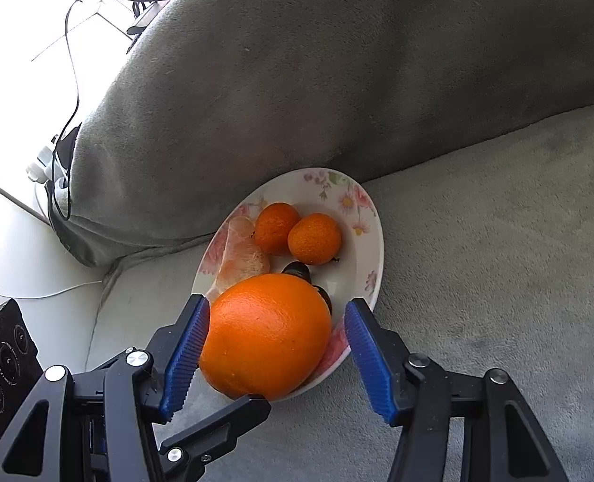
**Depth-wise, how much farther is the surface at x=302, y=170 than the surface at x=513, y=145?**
3.1 inches behind.

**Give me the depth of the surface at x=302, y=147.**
About 8.2 inches.

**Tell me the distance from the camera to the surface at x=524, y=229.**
It's 5.1 inches away.

